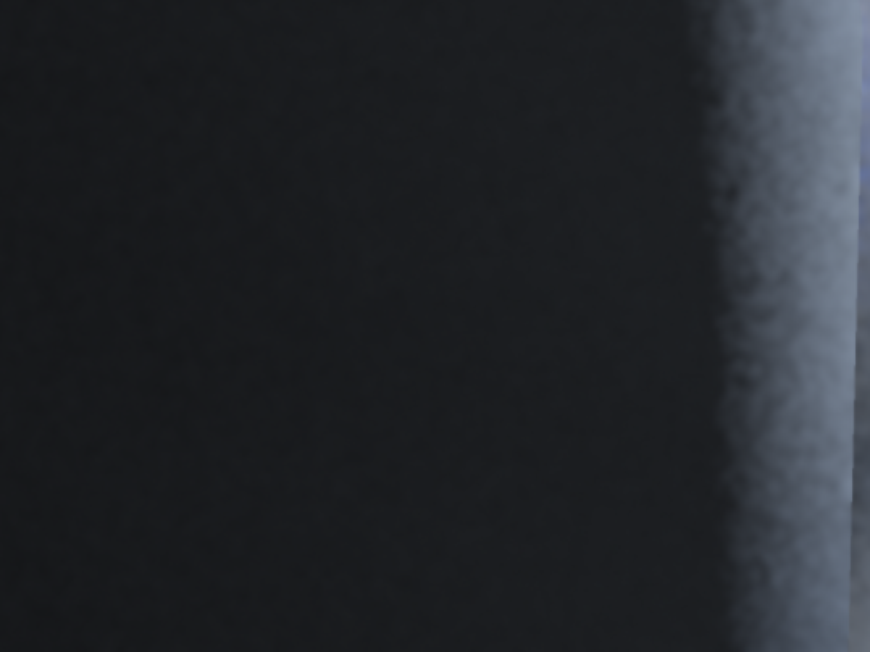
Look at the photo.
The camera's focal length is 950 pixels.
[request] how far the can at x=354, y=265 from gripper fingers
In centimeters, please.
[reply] 13.6 cm.
